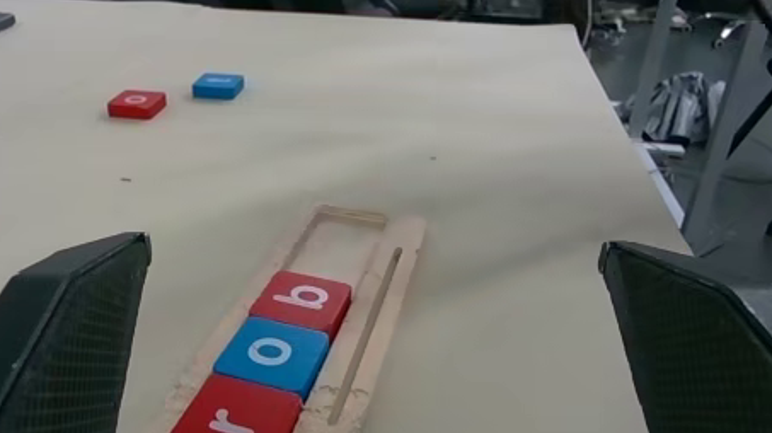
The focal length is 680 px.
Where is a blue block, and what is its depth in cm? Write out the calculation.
Pixel: (273, 355)
Endpoints: (231, 341), (319, 368)
Apparent size = √((319 − 231)² + (368 − 341)²) = 92 px
Real size ≈ 3.4 cm
Distance = focal length × real size / apparent size = 680 × 3.4 / 92 = 25.1 cm
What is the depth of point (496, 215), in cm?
37.2
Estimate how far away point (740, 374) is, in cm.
7.0
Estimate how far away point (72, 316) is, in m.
0.073
